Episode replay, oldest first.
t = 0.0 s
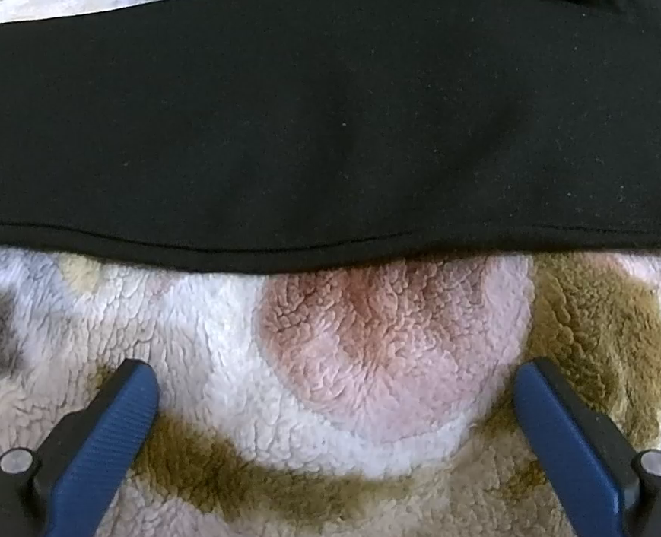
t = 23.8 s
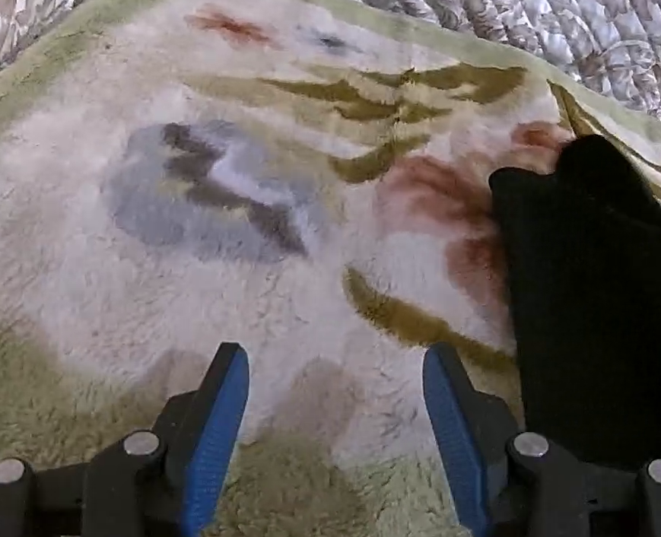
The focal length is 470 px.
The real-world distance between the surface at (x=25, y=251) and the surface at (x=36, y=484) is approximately 10.5 centimeters.
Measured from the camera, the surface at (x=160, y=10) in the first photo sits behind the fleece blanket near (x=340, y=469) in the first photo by 10.3 centimeters.
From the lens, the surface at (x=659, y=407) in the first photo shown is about 10.0 centimeters away.
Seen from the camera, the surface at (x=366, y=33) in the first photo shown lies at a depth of 18.9 centimeters.
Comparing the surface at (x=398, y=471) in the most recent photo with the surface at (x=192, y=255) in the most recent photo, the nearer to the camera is the surface at (x=398, y=471) in the most recent photo.
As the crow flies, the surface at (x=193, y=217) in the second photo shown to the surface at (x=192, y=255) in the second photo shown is 1.9 centimeters.
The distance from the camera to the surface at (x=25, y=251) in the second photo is 14.3 centimeters.
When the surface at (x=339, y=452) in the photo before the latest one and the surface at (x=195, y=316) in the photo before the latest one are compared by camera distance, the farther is the surface at (x=195, y=316) in the photo before the latest one.
